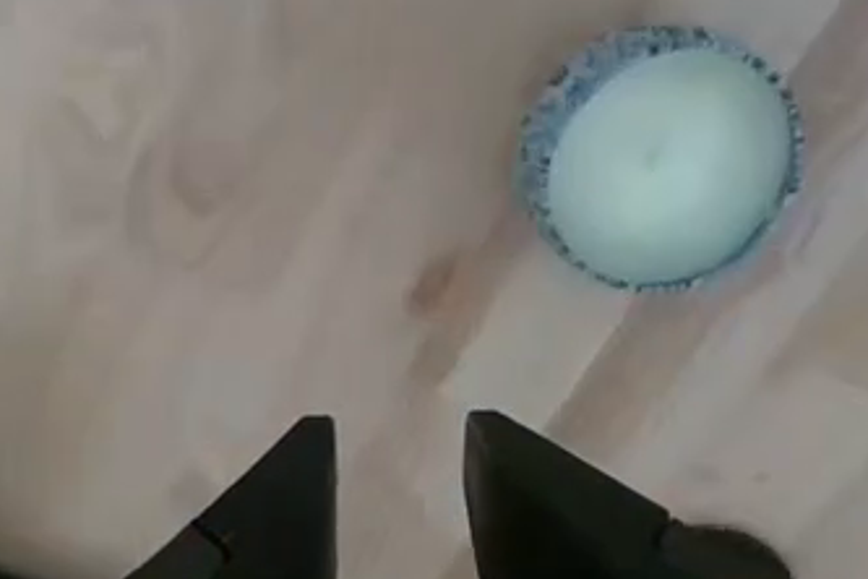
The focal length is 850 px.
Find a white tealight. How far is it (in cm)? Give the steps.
Position in the image: (676, 142)
Opposite edges: (580, 260), (764, 75)
Size in pixels = sqrt((764 - 580)^2 + (260 - 75)^2) = 261 px
Physical size ≈ 5.9 cm
Depth = focal length * physical size / size in pixels = 850 * 5.9 / 261 = 19.2 cm
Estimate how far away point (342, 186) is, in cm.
22.1
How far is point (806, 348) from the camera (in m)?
0.24
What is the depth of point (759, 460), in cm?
25.2
